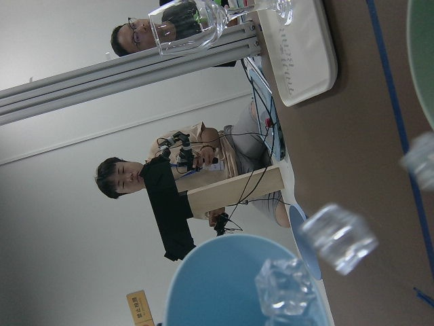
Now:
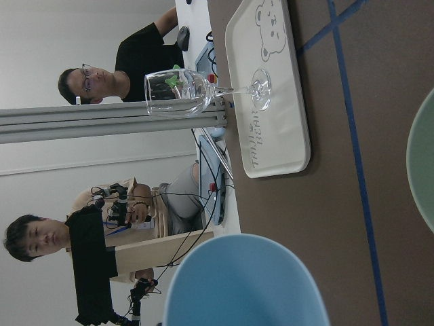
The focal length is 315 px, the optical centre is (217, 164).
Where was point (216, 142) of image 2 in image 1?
[263, 74]
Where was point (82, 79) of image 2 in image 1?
[131, 34]
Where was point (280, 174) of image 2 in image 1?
[314, 97]
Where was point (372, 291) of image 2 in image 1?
[415, 218]
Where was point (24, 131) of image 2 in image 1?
[66, 96]
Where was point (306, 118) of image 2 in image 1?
[327, 23]
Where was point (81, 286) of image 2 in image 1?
[162, 228]
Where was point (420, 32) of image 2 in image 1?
out of view
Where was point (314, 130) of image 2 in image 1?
[338, 36]
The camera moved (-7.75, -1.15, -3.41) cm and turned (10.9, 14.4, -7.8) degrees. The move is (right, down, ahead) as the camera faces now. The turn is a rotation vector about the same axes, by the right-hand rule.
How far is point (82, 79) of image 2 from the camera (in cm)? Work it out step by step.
Same point in image 1: (131, 34)
Lens distortion: small
With the camera's turn undone = (131, 34) rotated by (-10.9, -14.4, 7.8) degrees = (63, 75)
Shift in x = 63 - 82 = -19 px
Pixels from centre = 63 - 217 = -154 px
Depth = (focal length * move right - pixels from centre * move ahead) / shift = (315 * (-7.75) - (-154) * (-3.41)) / (-19) = (-2441.25 - 525.14) / (-19) = -2966.39 / (-19) = 156.1 cm
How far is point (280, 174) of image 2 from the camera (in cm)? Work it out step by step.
Same point in image 1: (314, 97)
Lens distortion: small
With the camera's turn undone = (314, 97) rotated by (-10.9, -14.4, 7.8) degrees = (235, 167)
Shift in x = 235 - 280 = -45 px
Pixels from centre = 235 - 217 = 18 px
Depth = (focal length * move right - pixels from centre * move ahead) / shift = (315 * (-7.75) - 18 * (-3.41)) / (-45) = (-2441.25 - (-61.38)) / (-45) = -2379.87 / (-45) = 52.9 cm
